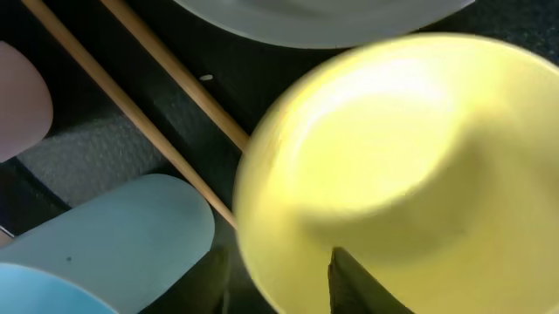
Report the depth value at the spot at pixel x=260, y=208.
11.4 centimetres.
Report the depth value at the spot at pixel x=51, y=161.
16.7 centimetres.
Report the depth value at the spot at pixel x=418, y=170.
13.6 centimetres.
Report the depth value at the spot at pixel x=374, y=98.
12.3 centimetres.
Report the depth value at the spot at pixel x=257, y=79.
13.3 centimetres.
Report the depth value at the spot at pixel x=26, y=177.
17.2 centimetres.
